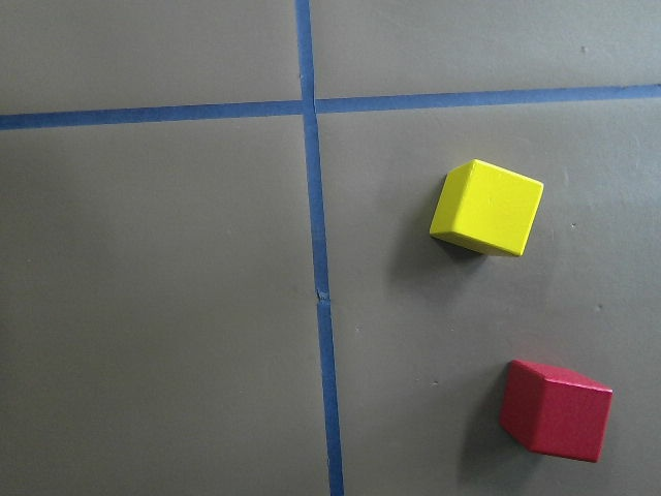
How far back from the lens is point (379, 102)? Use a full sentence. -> The camera is separated from point (379, 102) by 341 mm.
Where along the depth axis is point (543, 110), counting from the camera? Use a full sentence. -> The depth of point (543, 110) is 352 mm.
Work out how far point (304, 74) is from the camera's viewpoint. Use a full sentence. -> Point (304, 74) lies at roughly 336 mm from the camera.
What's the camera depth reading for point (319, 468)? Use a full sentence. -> Relative to the camera, point (319, 468) sits at a depth of 342 mm.
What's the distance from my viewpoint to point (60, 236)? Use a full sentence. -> In this image, the depth of point (60, 236) is roughly 324 mm.
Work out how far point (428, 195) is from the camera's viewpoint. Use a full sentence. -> Measured from the camera, point (428, 195) is 346 mm away.
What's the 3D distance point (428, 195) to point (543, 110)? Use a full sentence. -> The straight-line distance between point (428, 195) and point (543, 110) is 107 mm.
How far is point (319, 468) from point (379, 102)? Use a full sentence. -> The Euclidean distance from point (319, 468) to point (379, 102) measures 264 mm.
